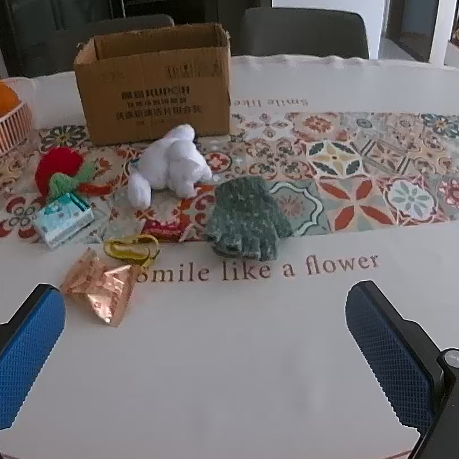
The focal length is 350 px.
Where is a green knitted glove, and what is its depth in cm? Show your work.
Pixel: (245, 218)
Edge pixels: (210, 214), (289, 221)
Apparent size = sqrt((289 - 210)^2 + (221 - 214)^2) = 79 px
Real size: about 9.1 cm
Depth = focal length * real size / apparent size = 350 * 9.1 / 79 = 40.3 cm
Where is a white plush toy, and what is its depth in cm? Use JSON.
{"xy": [168, 167], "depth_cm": 44.5}
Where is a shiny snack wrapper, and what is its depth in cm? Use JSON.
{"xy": [101, 285], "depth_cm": 32.8}
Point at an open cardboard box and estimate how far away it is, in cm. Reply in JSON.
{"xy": [155, 85], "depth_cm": 49.6}
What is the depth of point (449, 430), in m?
0.042
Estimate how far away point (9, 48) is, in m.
1.665
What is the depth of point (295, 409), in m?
0.249
